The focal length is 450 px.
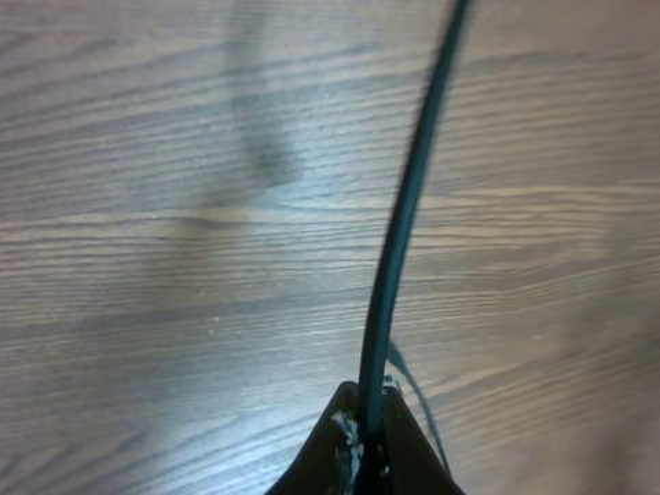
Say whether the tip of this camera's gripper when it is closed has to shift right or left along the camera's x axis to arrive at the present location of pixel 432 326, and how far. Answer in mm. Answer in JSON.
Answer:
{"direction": "right", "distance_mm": 81}

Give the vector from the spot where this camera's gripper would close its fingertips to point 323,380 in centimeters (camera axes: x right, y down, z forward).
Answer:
(-1.3, 7.5, 27.5)

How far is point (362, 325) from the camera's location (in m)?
0.371

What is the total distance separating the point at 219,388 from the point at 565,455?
13.51 inches

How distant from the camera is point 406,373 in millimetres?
382

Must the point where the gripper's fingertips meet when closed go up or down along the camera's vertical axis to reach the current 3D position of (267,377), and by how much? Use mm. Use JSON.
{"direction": "down", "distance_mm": 69}

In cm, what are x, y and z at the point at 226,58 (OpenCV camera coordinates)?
(-7.4, -13.7, 33.1)

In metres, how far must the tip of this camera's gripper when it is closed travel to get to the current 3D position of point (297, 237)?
0.264

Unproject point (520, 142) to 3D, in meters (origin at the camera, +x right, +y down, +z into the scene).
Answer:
(0.168, -0.093, 0.378)

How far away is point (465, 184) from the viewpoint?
37.4 centimetres

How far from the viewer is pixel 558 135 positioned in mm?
384

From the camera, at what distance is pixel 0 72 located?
309 millimetres

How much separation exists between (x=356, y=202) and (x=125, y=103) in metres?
0.178

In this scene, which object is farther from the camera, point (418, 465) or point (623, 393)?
point (623, 393)

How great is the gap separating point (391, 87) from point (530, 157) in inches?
5.51

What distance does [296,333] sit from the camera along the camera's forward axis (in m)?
0.362

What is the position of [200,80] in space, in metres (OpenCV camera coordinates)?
(-0.092, -0.120, 0.330)

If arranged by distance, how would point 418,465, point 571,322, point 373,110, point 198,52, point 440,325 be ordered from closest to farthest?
point 418,465 → point 198,52 → point 373,110 → point 440,325 → point 571,322

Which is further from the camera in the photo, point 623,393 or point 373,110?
point 623,393

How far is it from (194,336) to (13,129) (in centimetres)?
18.2

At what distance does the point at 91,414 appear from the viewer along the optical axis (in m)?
0.341

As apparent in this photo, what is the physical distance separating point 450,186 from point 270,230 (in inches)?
6.06

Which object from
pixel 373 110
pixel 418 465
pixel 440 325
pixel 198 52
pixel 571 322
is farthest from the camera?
pixel 571 322

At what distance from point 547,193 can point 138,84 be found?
0.343 metres

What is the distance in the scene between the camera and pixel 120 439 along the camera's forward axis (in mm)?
346

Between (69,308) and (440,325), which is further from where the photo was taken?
(440,325)

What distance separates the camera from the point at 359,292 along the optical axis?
367 mm
